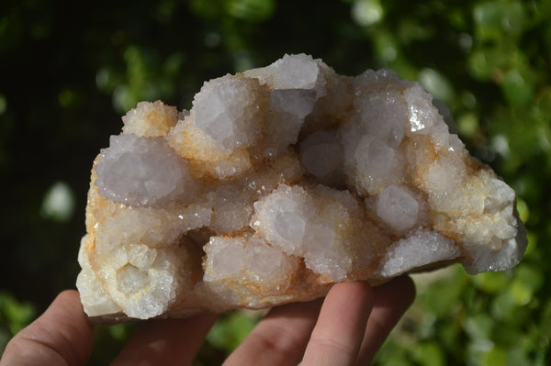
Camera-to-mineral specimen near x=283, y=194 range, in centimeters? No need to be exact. 23
